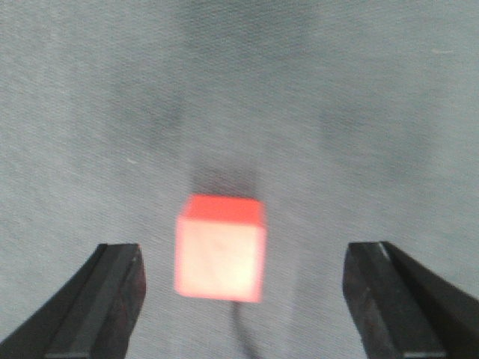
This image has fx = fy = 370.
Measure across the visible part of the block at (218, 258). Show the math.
True span ≈ 4.7 cm
Opposite edges: (215, 299), (224, 195)
Span in pixels = √((224 - 215)² + (299 - 195)²) = 104 px
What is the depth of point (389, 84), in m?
0.167
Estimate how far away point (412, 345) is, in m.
0.073
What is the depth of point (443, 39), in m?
0.162
